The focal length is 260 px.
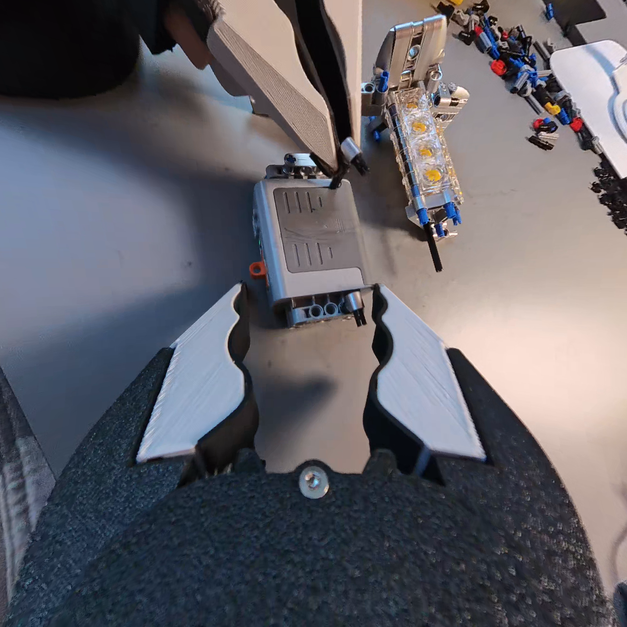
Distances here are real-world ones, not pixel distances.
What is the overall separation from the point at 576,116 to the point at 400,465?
1.310 ft

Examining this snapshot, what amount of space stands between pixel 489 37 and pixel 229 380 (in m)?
0.394

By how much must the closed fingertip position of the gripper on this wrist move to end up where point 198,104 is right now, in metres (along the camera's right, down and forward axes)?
(-0.074, -0.120, 0.017)

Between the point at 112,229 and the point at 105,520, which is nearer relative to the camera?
the point at 105,520

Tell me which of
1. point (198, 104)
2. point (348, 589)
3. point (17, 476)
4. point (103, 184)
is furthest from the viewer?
point (198, 104)

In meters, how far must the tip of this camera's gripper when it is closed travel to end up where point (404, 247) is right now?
0.081

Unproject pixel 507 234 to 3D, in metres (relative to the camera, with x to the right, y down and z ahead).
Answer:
(0.160, -0.065, 0.216)

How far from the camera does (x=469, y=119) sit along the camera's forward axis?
234 mm

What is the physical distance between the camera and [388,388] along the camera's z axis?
0.076m

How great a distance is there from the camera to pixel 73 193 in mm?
140

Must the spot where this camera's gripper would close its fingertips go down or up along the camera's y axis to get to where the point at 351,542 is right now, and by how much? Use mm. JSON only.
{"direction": "down", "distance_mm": 53}

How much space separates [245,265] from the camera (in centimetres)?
15.6

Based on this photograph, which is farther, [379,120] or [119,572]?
[379,120]

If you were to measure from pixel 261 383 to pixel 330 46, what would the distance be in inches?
5.93

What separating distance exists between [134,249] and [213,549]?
14.7 centimetres

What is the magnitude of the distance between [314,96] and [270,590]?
13.8 centimetres

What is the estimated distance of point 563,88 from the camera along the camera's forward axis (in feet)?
0.904

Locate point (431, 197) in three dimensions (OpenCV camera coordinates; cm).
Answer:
(7.0, -6.9, 15.6)

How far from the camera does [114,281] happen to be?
0.137 m

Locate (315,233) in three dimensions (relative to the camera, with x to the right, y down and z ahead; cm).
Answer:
(0.1, -4.1, 13.6)

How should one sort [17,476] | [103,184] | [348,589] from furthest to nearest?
[103,184] > [17,476] > [348,589]

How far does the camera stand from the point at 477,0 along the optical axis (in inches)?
10.76

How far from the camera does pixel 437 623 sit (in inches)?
1.44

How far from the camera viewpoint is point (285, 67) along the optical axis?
0.303 ft

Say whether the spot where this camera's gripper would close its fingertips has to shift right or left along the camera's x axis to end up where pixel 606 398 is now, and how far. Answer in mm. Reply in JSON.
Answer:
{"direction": "right", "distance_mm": 230}

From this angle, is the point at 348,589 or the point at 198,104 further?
the point at 198,104

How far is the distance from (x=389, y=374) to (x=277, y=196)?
0.341 ft
